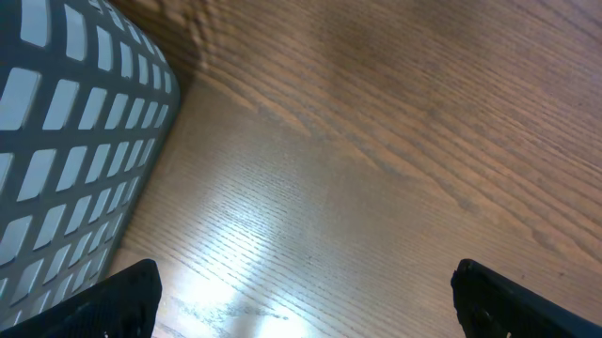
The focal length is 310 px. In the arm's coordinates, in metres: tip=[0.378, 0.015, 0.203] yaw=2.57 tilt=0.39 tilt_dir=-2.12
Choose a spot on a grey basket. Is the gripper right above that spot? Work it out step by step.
Grey basket: at (90, 90)
Going straight down, the gripper lands at: (304, 188)
Error right in the picture ≈ -0.108 m
Error up in the picture ≈ 0.068 m
Picture right, in the arm's axes = (cos(yaw), sin(yaw)) = (cos(2.57), sin(2.57)) = (-0.841, 0.541)
Picture up, in the arm's axes = (-sin(yaw), cos(yaw)) = (-0.541, -0.841)
Move = error right × picture right + error up × picture up = -0.108 × (-0.841, 0.541) + 0.068 × (-0.541, -0.841) = (0.054, -0.116) m
Target = tip + move = (0.378, 0.015) + (0.054, -0.116) = (0.432, -0.101) m
Distance to move = √(0.054² + (-0.116)²) = 0.128 m
Lined up (within 0.02 m)? 0.128 ≥ 0.02, so no
